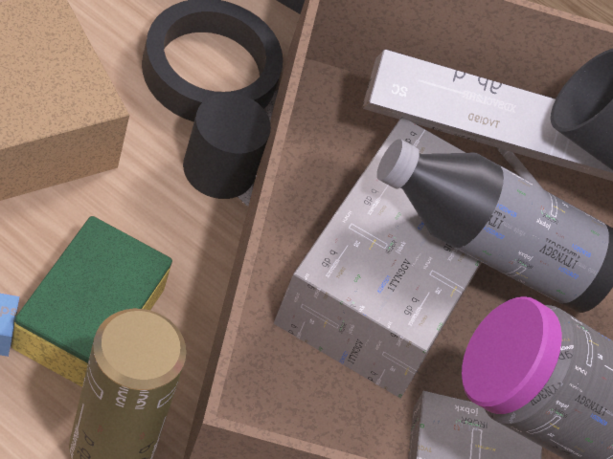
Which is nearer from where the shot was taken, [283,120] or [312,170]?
[283,120]

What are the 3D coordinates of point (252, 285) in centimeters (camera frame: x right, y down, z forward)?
(-3.7, 3.8, 115.9)

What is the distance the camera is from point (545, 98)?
1174mm

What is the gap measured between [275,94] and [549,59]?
20.3 centimetres

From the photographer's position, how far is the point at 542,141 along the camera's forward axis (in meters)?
1.17

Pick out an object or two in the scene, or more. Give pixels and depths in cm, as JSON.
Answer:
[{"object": "cylinder", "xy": [226, 145], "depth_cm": 115.6}]

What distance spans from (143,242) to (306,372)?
14.5cm

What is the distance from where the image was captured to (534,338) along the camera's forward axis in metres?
0.97

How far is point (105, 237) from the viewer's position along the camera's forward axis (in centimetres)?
111.3

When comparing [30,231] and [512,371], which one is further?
[30,231]

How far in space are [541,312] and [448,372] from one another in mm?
190

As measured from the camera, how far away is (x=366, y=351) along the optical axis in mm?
1115

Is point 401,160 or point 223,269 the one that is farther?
point 223,269

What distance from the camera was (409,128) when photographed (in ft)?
3.89

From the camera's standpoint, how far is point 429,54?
1.26m

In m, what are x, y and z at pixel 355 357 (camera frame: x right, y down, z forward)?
(0.033, 0.085, 1.125)

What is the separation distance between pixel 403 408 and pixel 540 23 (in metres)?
0.30

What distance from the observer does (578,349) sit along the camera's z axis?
38.24 inches
